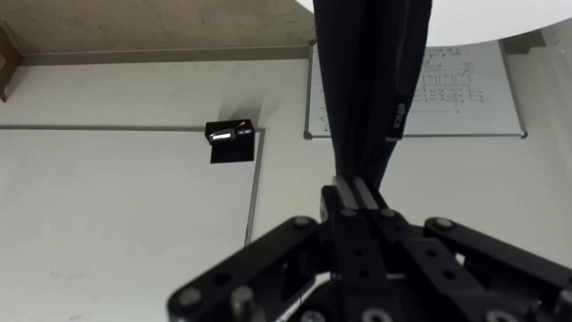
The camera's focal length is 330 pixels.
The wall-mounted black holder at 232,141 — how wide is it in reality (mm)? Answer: ~197 mm.
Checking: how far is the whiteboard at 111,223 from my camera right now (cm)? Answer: ~140.3 cm.
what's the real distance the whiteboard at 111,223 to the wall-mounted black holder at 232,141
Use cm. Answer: ~62.2 cm.
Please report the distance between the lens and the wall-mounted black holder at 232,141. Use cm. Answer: ~144.3 cm.
